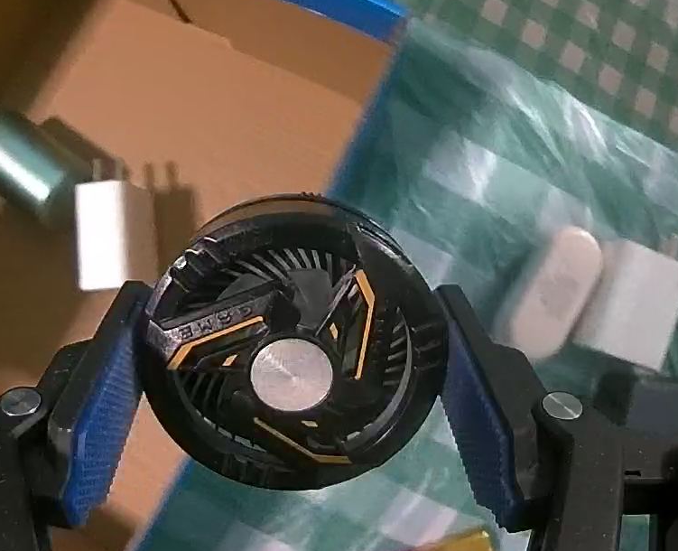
need distance the green canister seen at [20, 163] to the round fan seen at [291, 349] It's about 21.6 centimetres.
How much deeper does the point at [443, 229] sit in the image than the round fan seen at [291, 349]? 18.1 centimetres farther.
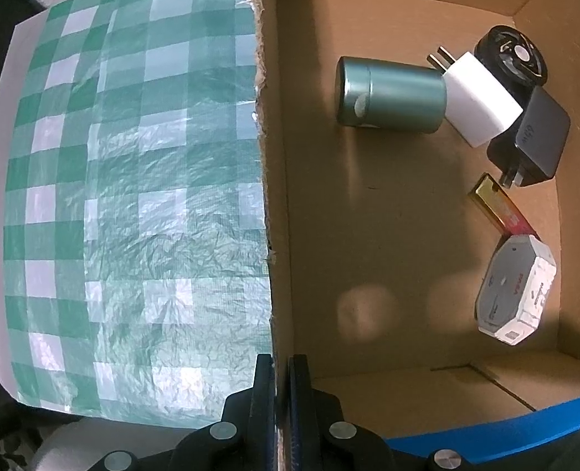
need distance the gold-red bar seen at [501, 207] to the white polygonal box seen at [518, 296] It's about 7.1 centimetres.
How much deeper does the gold-red bar seen at [501, 207] sit in the image than the point at [263, 426]? 12.8 centimetres farther.
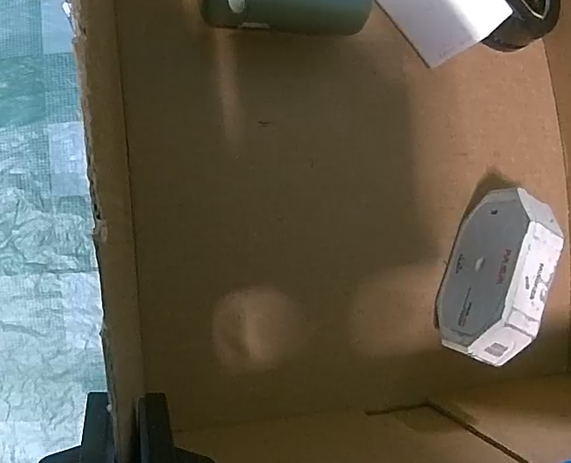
need distance the octagonal white box seen at [498, 278] to the point at [398, 191] It's about 5.9 centimetres.
How much deeper does the point at [328, 122] sit in the image than the point at [530, 327]? 3.4 centimetres farther.
